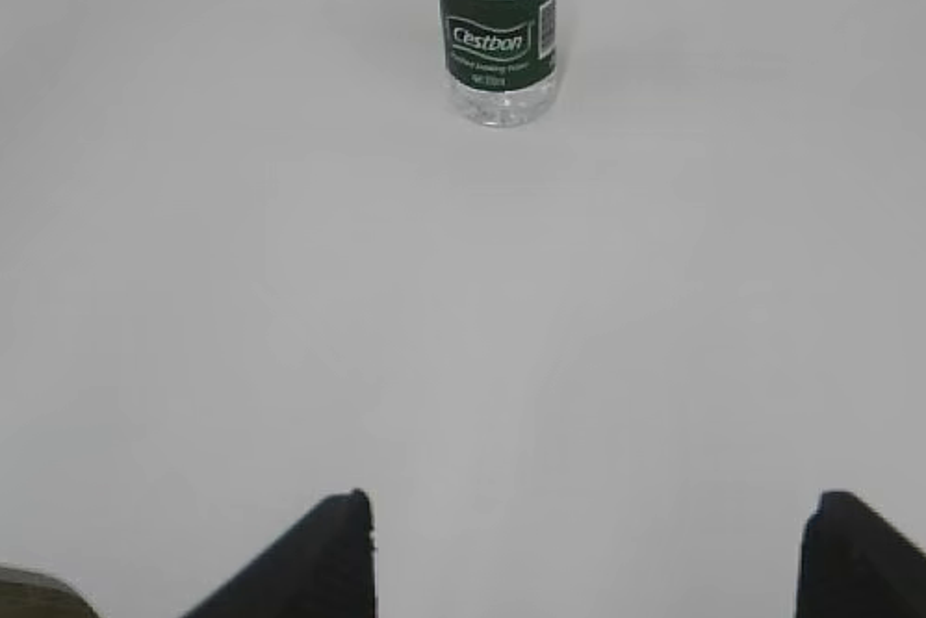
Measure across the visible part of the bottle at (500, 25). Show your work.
True size: about 5.7 cm
Edges: (442, 25), (555, 25)
Size in the image = 555 - 442 = 113 px
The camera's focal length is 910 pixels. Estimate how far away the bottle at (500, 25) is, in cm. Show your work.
Depth = focal length * true size / size in the image = 910 * 5.7 / 113 = 45.9 cm
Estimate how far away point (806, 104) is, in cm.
51.9
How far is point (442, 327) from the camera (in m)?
0.41
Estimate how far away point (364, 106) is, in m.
0.50
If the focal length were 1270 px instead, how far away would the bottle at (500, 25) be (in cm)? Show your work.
Depth = focal length * true size / size in the image = 1270 * 5.7 / 113 = 64.1 cm
